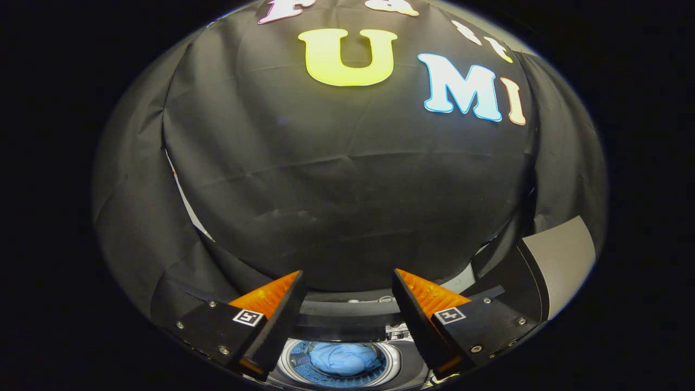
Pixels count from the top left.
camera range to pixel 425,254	84.3 cm
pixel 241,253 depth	59.8 cm
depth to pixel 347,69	40.2 cm
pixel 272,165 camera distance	51.7 cm
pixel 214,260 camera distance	48.0 cm
